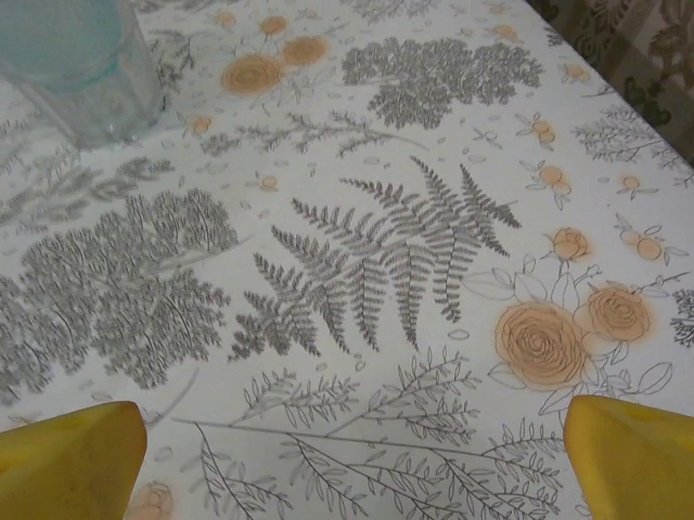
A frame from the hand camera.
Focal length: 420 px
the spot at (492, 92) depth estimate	27cm
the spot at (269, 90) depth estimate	27cm
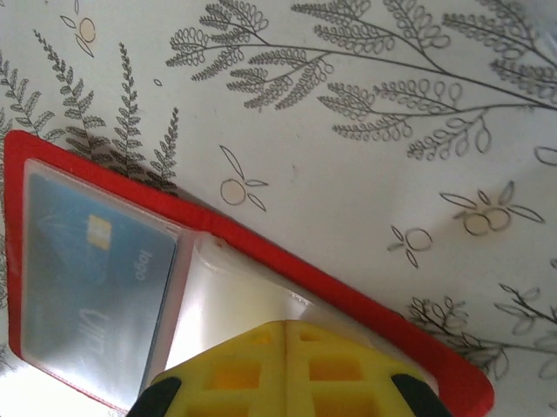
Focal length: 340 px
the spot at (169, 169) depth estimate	11cm
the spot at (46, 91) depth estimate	13cm
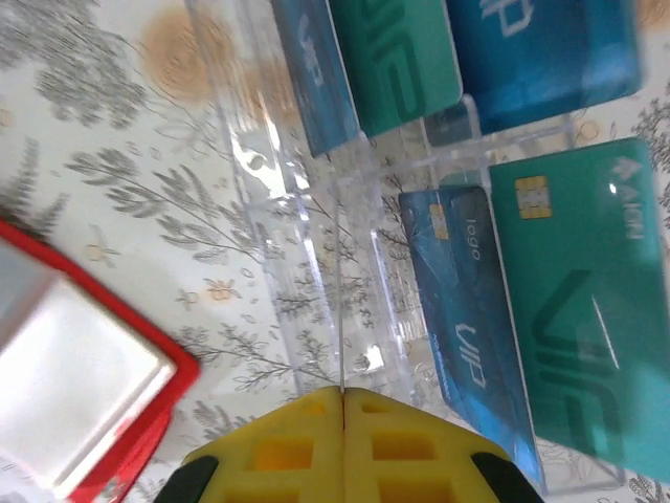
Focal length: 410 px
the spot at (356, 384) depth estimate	21cm
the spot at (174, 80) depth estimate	19cm
